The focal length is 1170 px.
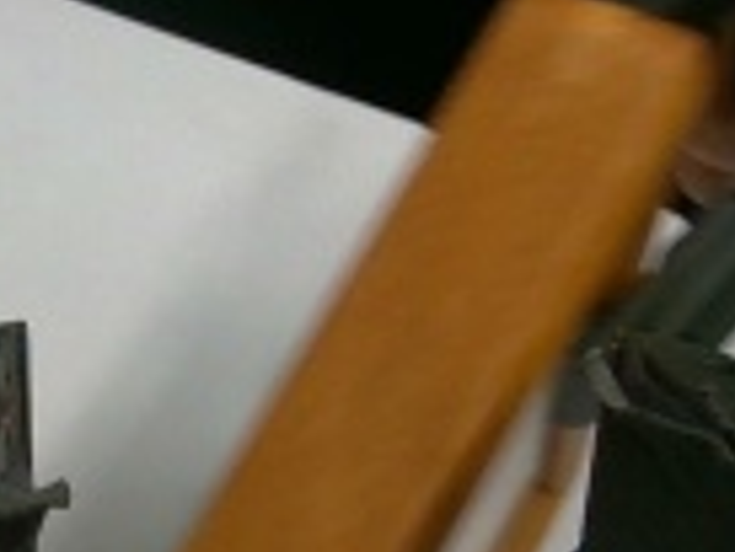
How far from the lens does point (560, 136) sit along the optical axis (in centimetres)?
16.3

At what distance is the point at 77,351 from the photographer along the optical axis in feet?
1.155

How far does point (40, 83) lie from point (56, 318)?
13.6cm

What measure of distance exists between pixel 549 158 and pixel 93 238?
263mm

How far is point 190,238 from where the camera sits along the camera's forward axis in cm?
41.0

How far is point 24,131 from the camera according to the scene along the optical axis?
430 mm

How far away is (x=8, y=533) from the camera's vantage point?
8.8cm

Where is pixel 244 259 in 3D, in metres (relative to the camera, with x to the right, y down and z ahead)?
(-0.044, -0.005, 0.408)

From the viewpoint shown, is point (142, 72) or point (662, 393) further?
point (142, 72)

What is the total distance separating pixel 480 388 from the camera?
14.3 cm

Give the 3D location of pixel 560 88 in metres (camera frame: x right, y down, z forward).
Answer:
(0.025, -0.025, 0.166)

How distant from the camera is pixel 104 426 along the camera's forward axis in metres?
0.333

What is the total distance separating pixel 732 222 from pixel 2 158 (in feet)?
0.984

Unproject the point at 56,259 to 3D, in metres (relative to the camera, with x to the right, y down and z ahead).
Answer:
(-0.104, -0.005, 0.381)

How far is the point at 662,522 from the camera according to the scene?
0.299 feet

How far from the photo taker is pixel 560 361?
15.9 cm

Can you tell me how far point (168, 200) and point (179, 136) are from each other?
0.141 ft

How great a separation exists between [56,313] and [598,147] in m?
0.240

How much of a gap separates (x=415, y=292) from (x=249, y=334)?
234 mm
